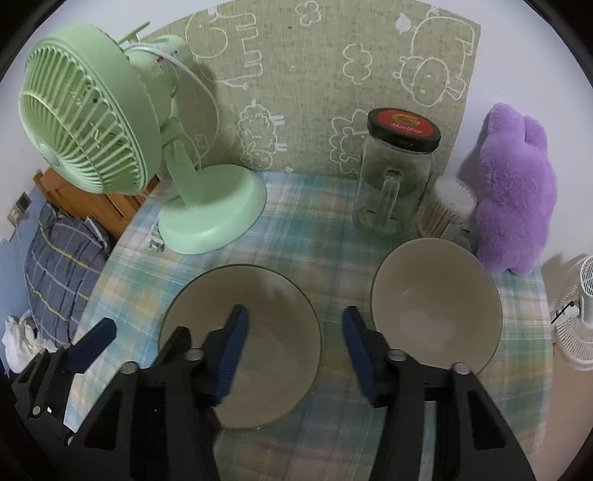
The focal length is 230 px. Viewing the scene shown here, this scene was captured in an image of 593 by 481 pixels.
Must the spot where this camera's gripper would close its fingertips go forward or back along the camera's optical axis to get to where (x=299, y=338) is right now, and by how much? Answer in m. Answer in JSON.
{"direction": "forward", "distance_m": 0.028}

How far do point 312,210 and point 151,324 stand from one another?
25.2 centimetres

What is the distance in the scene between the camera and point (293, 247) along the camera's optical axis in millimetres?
267

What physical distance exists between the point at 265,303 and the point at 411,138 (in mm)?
179

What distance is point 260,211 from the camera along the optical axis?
0.982 ft

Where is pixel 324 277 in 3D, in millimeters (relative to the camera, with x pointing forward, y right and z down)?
(242, 31, 25)

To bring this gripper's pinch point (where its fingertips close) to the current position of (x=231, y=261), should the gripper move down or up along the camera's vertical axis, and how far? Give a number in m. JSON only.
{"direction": "up", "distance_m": 0.028}

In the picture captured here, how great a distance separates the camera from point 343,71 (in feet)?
0.665

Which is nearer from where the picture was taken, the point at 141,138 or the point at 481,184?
the point at 141,138

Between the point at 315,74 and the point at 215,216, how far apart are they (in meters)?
0.222

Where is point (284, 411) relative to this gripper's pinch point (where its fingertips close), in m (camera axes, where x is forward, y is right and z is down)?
(-0.011, -0.008, 0.062)

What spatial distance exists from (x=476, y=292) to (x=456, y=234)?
95 mm

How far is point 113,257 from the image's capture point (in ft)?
0.933

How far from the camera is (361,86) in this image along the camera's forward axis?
21.3cm

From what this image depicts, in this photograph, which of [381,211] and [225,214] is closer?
[381,211]

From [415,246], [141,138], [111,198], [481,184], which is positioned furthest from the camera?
[111,198]

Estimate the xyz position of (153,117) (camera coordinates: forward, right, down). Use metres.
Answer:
(0.115, -0.099, -0.095)

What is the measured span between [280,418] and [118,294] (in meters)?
0.277

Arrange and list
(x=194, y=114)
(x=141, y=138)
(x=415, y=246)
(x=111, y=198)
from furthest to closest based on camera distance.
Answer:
(x=111, y=198)
(x=194, y=114)
(x=415, y=246)
(x=141, y=138)

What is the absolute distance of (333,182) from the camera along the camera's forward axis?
322 millimetres

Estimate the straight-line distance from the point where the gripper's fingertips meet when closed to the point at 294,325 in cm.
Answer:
3.7

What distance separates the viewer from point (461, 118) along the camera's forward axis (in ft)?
0.643

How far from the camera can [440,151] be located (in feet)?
0.817

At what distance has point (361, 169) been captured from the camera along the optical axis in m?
0.206

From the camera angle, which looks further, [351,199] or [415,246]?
[351,199]

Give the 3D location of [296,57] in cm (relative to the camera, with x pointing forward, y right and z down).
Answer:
(19.9, 0.2, -23.5)

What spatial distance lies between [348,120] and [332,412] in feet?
1.093
